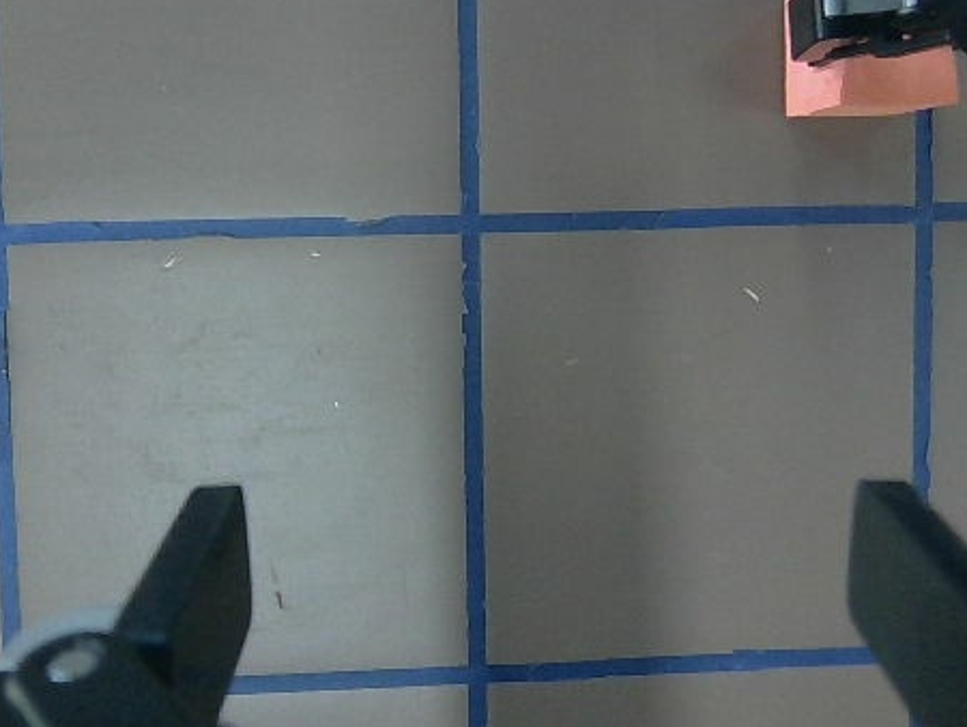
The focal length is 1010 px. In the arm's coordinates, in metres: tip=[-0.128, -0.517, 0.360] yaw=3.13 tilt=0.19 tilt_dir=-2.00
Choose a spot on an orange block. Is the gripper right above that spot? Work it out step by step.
Orange block: pixel (860, 87)
Spot straight below the gripper: (461, 314)
Gap right in the image: about 0.182 m
Gap up in the image: about 0.107 m
Image right, in the arm's axes = (cos(yaw), sin(yaw)) = (cos(3.13), sin(3.13)) = (-1.000, 0.012)
Image up, in the arm's axes = (-sin(yaw), cos(yaw)) = (-0.012, -1.000)
Move = gap right * image right + gap up * image up = 0.182 * (-1.000, 0.012) + 0.107 * (-0.012, -1.000) = (-0.183, -0.105) m
Target = tip + move = (-0.128, -0.517) + (-0.183, -0.105) = (-0.311, -0.622) m
Distance to move = sqrt((-0.183)^2 + (-0.105)^2) = 0.211 m
Lined up (within 0.02 m)? 0.211 >= 0.02, so no
